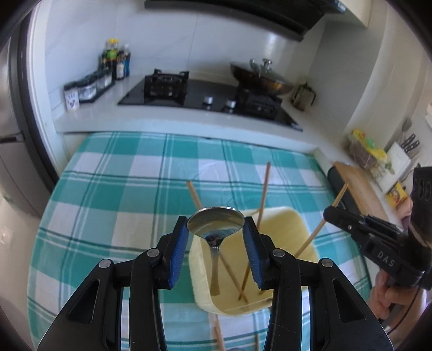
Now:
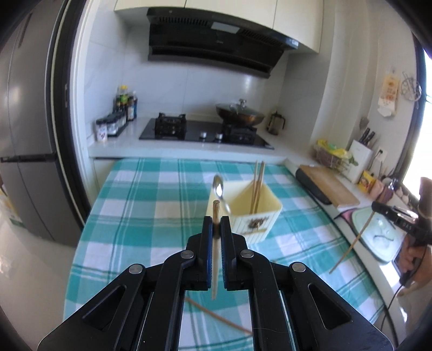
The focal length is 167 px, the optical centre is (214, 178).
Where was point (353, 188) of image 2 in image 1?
[382, 198]
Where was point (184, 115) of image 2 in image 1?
[187, 73]
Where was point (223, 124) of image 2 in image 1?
[239, 87]
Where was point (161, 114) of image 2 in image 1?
[156, 70]
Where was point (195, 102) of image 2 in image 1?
[204, 58]
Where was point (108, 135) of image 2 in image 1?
[81, 102]
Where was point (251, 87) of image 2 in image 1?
[277, 49]
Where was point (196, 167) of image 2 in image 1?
[191, 149]
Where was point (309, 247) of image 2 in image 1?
hidden
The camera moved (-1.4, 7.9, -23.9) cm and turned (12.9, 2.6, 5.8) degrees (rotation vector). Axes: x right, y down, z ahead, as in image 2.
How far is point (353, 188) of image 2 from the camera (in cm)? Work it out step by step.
Same point in image 1: (382, 198)
Lens distortion: too large to triangulate
Depth ≈ 71.7 cm
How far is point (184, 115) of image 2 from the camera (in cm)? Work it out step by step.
Same point in image 1: (187, 73)
Lens distortion: too large to triangulate
Depth ≈ 99.5 cm
